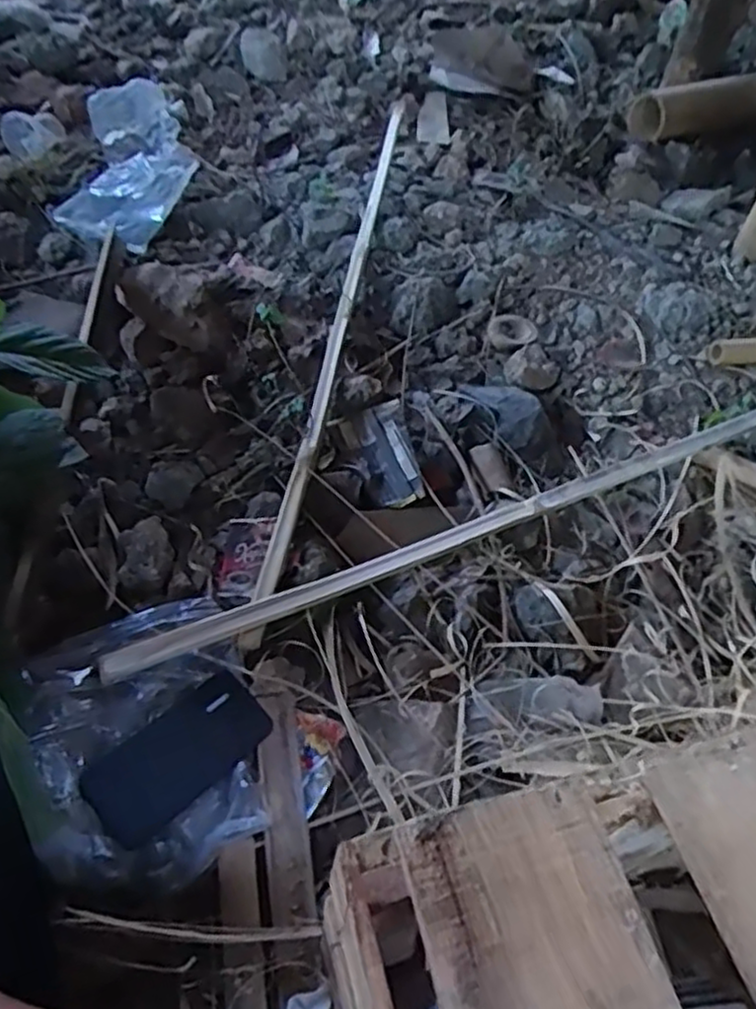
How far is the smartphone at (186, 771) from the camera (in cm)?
63.0
